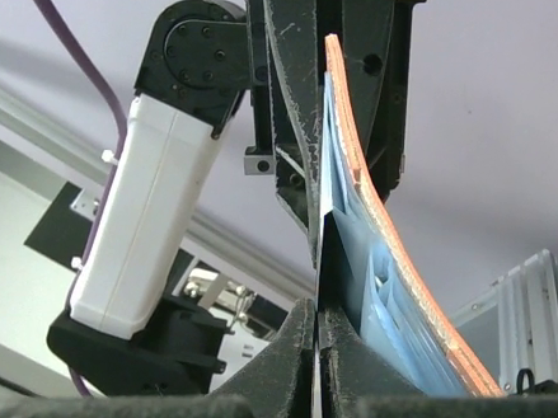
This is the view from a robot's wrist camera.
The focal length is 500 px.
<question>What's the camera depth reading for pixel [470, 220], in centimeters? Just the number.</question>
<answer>63.3</answer>
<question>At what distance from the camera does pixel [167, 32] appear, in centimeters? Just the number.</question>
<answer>29.3</answer>
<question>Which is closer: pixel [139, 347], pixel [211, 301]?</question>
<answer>pixel [139, 347]</answer>
